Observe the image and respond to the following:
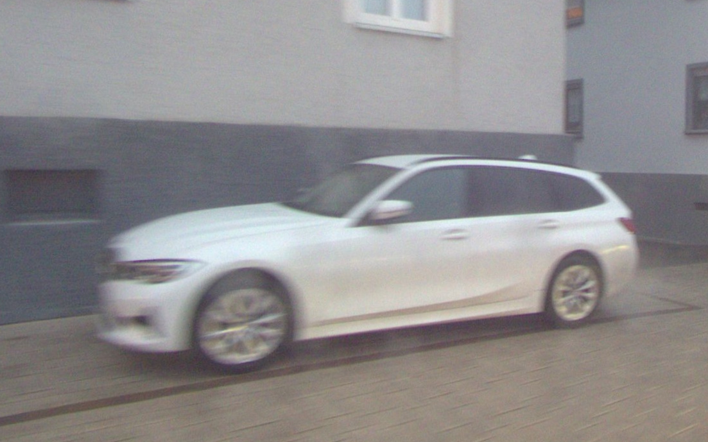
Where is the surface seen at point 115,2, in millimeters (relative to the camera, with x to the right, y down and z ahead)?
(-2074, -1868, 5895)

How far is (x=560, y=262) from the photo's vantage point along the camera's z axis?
531 centimetres

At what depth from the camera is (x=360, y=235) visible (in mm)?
4623

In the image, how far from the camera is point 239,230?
14.5 feet

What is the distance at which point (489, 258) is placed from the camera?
4.98 m

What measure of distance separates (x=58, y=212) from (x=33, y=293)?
2.22 feet

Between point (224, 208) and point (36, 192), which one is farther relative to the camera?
point (36, 192)

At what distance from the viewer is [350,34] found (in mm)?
6789

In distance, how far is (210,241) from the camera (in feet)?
14.2

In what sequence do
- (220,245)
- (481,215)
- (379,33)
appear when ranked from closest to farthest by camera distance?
(220,245)
(481,215)
(379,33)

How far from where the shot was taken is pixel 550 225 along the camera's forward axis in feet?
17.2

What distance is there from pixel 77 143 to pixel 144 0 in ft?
4.47

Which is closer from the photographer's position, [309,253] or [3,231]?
[309,253]

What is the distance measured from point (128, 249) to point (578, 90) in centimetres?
1362

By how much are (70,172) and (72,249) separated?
25.5 inches

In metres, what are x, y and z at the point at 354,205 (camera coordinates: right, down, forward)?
(0.02, -0.11, 4.70)

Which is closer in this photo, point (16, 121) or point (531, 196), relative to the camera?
point (531, 196)

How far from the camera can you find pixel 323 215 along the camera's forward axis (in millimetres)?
4676

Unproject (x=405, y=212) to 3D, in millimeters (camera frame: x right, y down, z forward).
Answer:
(395, -60, 4714)

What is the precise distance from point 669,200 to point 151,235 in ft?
38.3

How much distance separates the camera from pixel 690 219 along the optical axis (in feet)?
41.0

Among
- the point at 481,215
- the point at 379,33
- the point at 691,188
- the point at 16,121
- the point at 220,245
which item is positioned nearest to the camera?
the point at 220,245

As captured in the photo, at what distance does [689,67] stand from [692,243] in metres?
3.59
